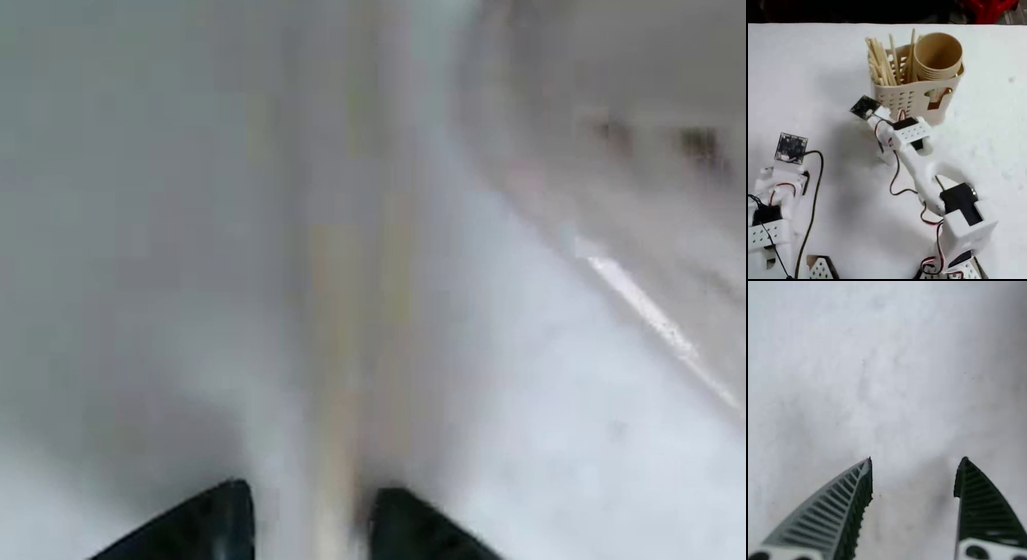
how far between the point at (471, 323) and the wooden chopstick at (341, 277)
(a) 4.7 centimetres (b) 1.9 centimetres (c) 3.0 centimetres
(b)
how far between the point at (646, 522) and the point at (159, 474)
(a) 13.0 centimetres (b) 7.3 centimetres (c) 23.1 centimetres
(b)
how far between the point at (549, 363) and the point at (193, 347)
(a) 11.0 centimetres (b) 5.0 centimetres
(b)
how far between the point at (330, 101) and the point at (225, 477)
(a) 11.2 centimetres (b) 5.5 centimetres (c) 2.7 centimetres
(b)
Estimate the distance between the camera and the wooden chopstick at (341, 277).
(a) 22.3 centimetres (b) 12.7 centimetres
(b)
